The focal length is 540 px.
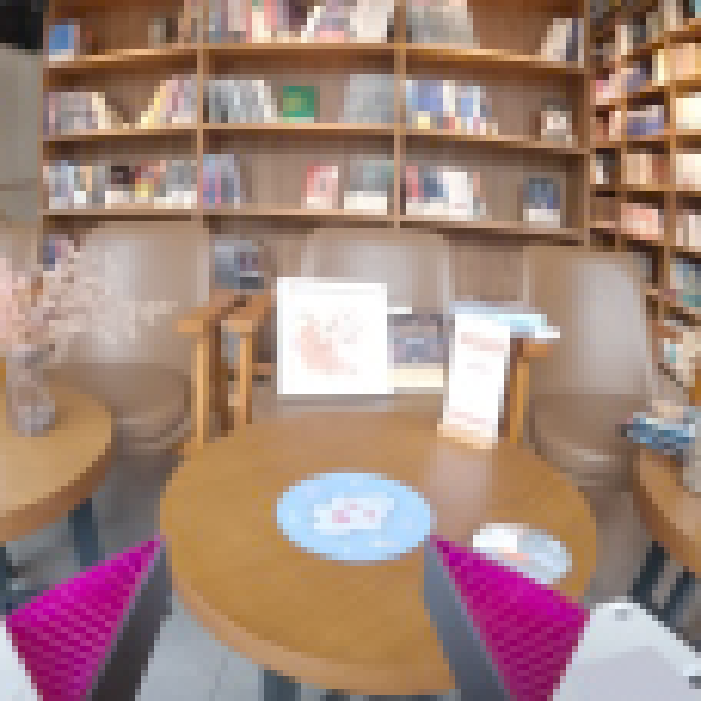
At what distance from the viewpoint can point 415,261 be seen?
4.951ft

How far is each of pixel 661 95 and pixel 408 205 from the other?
2288 mm

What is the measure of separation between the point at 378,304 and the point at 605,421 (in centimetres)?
66.4

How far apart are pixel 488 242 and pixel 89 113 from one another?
2032 millimetres

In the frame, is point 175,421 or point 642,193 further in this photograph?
point 642,193

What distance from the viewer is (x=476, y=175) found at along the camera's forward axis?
221.2 centimetres

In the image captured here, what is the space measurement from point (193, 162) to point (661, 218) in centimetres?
295.4

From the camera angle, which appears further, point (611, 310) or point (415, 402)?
point (611, 310)

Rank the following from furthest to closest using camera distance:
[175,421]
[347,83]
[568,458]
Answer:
1. [347,83]
2. [175,421]
3. [568,458]

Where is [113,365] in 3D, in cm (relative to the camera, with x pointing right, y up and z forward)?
(-67.4, -4.6, 144.0)

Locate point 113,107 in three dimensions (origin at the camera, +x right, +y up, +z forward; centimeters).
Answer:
(-117.9, 124.0, 234.7)

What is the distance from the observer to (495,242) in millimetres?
2511

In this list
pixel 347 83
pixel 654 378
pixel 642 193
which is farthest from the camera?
pixel 642 193

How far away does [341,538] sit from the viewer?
63.1cm

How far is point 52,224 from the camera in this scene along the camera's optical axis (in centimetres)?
255.8

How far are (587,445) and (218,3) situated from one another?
7.316 ft

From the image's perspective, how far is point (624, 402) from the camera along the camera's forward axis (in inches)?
54.22

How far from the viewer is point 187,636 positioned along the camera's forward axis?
1025 mm

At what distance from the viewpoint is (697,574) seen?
589 millimetres

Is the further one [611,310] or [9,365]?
[611,310]

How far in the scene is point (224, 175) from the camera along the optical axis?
2282mm

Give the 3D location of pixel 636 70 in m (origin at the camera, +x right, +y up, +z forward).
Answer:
(2.133, 1.995, 3.105)

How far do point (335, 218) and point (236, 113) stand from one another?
685 mm
